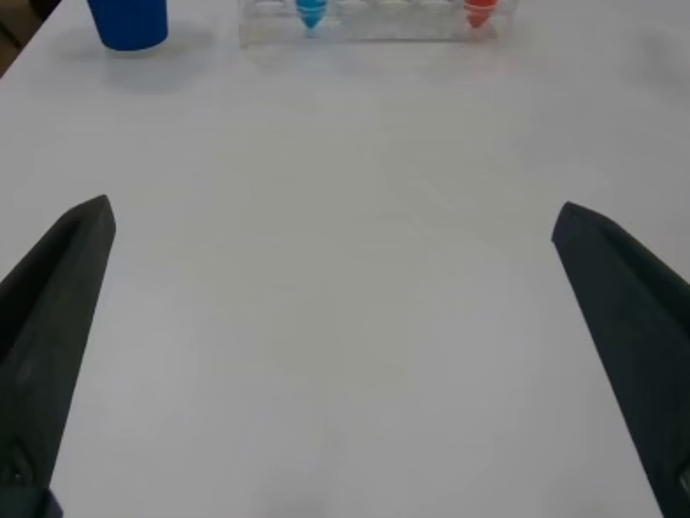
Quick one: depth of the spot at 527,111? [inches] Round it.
The camera sees the spot at 527,111 at a depth of 17 inches.

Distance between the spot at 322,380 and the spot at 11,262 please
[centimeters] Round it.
Going straight from the spot at 322,380 to the spot at 11,262 covers 18 centimeters.

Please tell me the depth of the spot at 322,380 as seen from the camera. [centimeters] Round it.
The z-distance from the camera to the spot at 322,380 is 26 centimeters.

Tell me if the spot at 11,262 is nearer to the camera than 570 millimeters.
Yes.

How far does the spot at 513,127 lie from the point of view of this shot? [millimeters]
The distance between the lens and the spot at 513,127 is 416 millimeters.

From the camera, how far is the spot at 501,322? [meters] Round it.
In this image, the depth of the spot at 501,322 is roughly 0.29 meters.

